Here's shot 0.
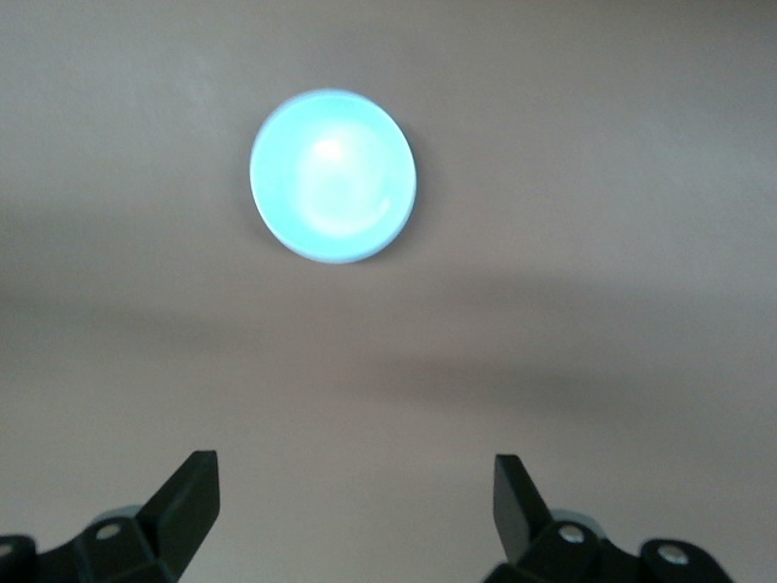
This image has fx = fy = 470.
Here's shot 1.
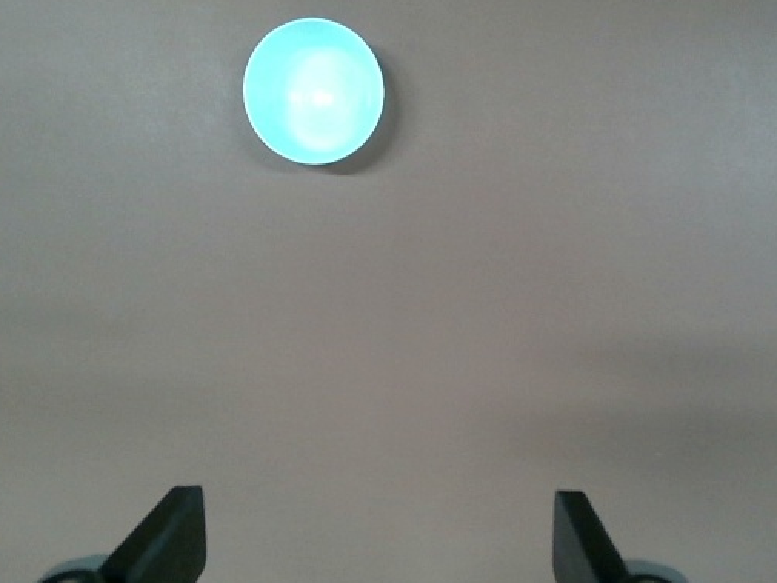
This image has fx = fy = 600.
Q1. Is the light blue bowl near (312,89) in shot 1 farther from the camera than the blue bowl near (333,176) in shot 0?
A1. yes

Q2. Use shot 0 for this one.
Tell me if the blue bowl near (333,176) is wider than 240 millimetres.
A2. no

